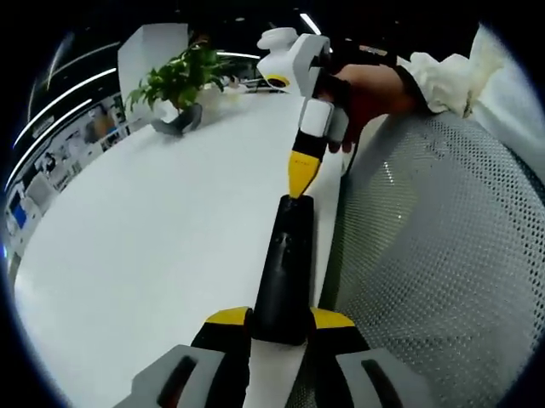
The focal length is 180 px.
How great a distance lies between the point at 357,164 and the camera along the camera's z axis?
0.229m

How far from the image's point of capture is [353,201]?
201 mm

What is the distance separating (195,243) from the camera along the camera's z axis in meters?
0.171

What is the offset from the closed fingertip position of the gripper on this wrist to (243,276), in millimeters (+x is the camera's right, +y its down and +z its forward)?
(-31, -1, 23)

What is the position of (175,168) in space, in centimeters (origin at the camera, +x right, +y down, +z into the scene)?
(-20.3, -9.7, 29.1)

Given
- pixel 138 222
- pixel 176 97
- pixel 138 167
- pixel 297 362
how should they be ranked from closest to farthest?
1. pixel 297 362
2. pixel 138 222
3. pixel 138 167
4. pixel 176 97

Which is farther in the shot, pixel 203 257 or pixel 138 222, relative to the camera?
pixel 138 222

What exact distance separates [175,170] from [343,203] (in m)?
0.294

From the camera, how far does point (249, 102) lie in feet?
2.604

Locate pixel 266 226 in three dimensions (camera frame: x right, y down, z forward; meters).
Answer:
(-0.016, 0.007, 0.187)

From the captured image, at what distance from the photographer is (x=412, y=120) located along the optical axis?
0.430 ft

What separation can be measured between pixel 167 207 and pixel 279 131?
12.46 inches

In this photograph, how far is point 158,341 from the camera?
9.7 centimetres

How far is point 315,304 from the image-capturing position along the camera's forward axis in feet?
0.420

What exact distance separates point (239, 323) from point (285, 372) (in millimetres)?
59

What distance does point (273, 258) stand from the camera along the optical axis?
0.441ft

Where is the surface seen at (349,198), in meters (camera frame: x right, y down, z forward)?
(0.085, -0.026, 0.214)

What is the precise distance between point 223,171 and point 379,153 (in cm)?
22.7

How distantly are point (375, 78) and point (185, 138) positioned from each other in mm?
478

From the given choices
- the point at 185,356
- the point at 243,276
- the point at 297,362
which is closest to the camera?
the point at 185,356

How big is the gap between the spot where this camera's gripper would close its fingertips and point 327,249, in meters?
0.066

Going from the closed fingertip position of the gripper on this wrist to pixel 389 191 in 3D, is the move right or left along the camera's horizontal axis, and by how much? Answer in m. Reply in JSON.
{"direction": "right", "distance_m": 0.104}

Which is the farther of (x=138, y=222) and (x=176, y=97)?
(x=176, y=97)

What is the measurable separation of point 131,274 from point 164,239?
0.197ft

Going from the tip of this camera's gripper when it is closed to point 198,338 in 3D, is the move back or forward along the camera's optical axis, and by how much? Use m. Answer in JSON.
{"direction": "back", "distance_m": 0.063}

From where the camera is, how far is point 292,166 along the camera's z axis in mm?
156

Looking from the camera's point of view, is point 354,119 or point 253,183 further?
point 253,183
